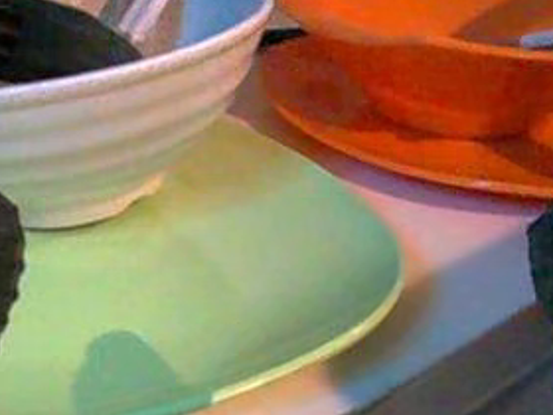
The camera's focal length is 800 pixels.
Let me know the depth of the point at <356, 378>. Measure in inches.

8.6 inches

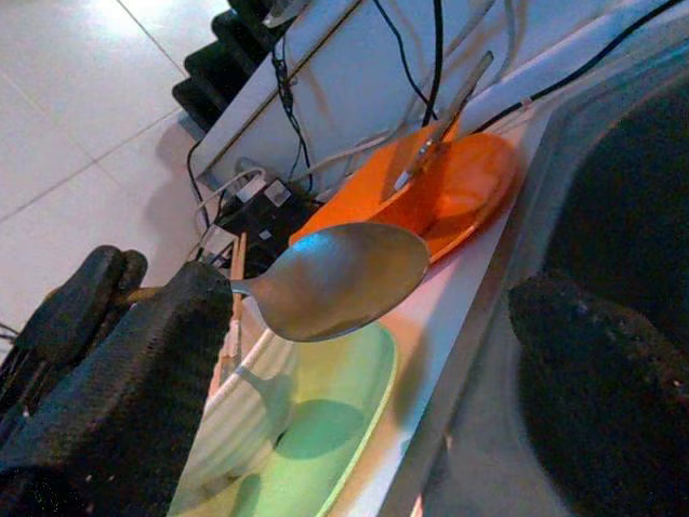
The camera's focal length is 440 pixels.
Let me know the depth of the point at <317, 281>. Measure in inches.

6.1 inches

